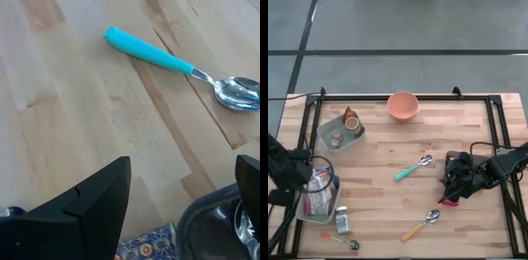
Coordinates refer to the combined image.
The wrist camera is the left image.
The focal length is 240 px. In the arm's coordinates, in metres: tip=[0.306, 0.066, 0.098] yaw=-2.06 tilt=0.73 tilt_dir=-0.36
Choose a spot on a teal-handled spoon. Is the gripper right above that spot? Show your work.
Teal-handled spoon: pixel (185, 69)
Going straight down, the gripper lands at: (192, 192)
Offset right in the image ≈ -0.003 m
Offset up in the image ≈ 0.122 m
Image right, in the arm's axes = (cos(yaw), sin(yaw)) = (cos(-2.06), sin(-2.06)) = (-0.470, -0.883)
Image up, in the arm's axes = (-sin(yaw), cos(yaw)) = (0.883, -0.470)
Move = offset right × image right + offset up × image up = -0.003 × (-0.470, -0.883) + 0.122 × (0.883, -0.470) = (0.109, -0.055) m
New position = tip + move = (0.306, 0.066) + (0.109, -0.055) = (0.415, 0.011) m
Distance to move = √(0.109² + (-0.055)²) = 0.122 m
Lined up (within 0.02 m)? 0.122 ≥ 0.02, so no
